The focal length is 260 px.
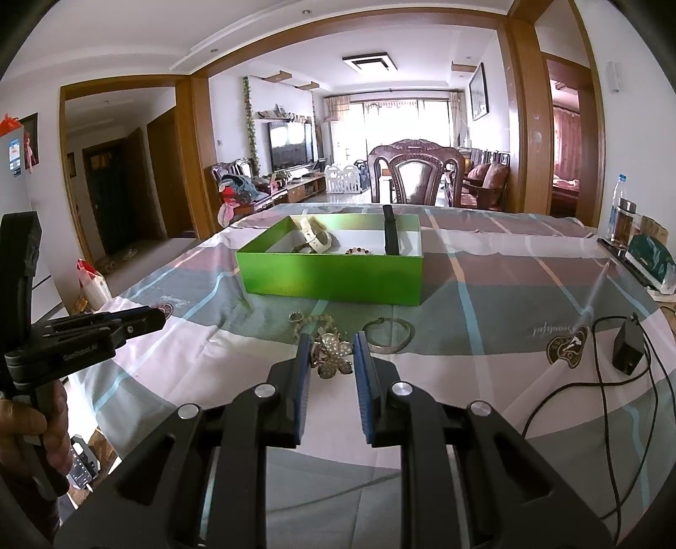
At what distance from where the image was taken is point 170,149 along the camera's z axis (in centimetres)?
297.9

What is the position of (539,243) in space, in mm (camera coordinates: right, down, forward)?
(491, -75, 479)

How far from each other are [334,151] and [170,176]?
12.525ft

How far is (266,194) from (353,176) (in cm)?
214.5

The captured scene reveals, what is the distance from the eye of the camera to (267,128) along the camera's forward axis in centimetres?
394.4

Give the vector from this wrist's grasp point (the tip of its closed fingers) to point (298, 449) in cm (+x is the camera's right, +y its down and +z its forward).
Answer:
(-3.1, 10.9, 5.1)

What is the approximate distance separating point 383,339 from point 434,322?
0.072 meters

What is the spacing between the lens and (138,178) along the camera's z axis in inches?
131.23

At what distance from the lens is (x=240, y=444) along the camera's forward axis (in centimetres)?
5.1

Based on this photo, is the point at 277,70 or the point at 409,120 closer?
the point at 277,70

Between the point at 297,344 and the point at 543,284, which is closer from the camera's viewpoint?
the point at 297,344

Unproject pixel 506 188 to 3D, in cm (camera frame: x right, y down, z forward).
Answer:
(175.0, -87.6, 213.0)

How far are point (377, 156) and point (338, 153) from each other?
5153mm

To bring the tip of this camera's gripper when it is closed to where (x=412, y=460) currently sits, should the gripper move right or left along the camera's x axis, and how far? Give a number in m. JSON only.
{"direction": "right", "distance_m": 0.017}

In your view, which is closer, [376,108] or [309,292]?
[309,292]

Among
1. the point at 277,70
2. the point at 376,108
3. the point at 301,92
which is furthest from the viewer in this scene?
the point at 376,108

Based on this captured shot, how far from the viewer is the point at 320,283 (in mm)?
363

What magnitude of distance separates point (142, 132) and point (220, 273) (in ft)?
14.818

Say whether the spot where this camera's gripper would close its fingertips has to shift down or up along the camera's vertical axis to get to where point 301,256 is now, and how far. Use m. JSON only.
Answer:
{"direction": "up", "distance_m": 0.061}

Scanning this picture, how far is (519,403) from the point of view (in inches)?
7.04

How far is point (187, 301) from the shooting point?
1.327ft

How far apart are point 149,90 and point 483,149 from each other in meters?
5.130

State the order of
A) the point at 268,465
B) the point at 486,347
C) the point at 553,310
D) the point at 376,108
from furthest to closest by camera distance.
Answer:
the point at 376,108 → the point at 553,310 → the point at 486,347 → the point at 268,465

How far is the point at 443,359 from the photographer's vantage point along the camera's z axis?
0.832 feet

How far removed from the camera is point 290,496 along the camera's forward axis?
140 mm

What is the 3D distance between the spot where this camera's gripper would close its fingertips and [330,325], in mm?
194

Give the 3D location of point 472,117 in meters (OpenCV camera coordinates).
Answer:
(2.621, -2.999, 3.769)
